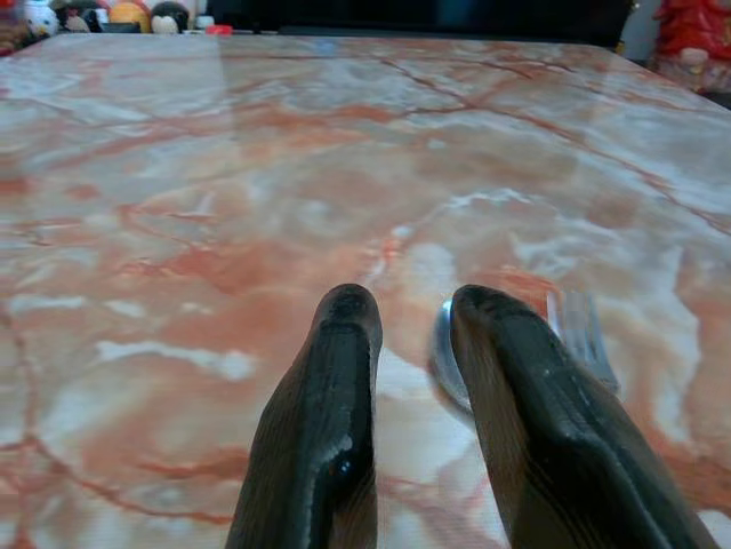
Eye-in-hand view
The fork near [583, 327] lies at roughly 22.4 cm from the camera.
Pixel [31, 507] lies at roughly 15.3 cm from the camera.
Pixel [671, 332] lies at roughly 22.5 cm from the camera.
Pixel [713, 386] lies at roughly 20.0 cm from the camera.
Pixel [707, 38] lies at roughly 109.2 cm from the camera.
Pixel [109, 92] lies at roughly 49.5 cm from the camera.
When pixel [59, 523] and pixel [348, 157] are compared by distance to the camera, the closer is pixel [59, 523].
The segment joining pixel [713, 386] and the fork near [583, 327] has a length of 5.7 cm.
